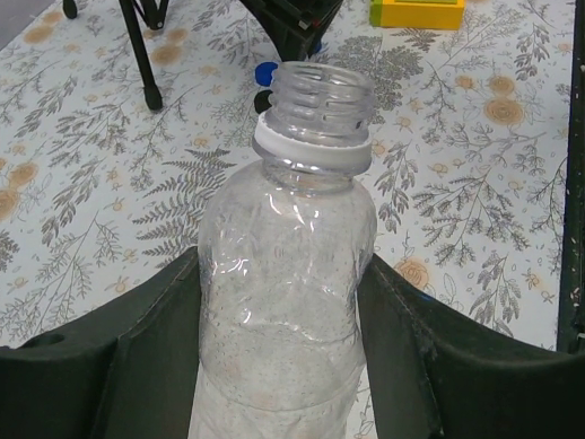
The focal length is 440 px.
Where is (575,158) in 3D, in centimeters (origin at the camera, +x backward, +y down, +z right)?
(-42.5, -5.9, 27.4)

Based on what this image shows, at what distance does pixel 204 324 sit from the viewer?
13.0cm

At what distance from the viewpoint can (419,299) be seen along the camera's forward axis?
0.10 metres

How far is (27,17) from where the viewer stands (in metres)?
0.62

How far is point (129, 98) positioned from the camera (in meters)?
0.51

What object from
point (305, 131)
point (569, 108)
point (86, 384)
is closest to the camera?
point (86, 384)

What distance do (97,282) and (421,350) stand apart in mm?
369

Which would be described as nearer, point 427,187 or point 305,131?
point 305,131

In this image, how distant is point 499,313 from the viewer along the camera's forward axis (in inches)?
13.81

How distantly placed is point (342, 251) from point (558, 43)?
53.9cm

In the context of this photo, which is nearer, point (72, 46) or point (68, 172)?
point (68, 172)

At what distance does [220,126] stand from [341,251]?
1.260 feet

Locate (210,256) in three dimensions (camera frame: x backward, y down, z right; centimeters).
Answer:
(-12.8, 1.1, -2.4)

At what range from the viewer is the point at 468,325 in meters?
0.09

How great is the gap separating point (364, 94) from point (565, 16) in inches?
22.85

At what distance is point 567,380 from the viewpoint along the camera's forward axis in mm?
42

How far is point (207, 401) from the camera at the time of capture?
0.442 ft

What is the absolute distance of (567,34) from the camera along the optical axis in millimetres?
521

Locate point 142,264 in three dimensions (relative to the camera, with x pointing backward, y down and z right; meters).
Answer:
(-0.395, 0.040, -0.134)

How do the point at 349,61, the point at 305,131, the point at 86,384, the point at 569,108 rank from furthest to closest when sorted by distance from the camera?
the point at 349,61 → the point at 569,108 → the point at 305,131 → the point at 86,384

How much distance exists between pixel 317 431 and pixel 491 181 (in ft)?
1.14

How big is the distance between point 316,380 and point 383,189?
311mm

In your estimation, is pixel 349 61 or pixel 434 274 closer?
pixel 434 274
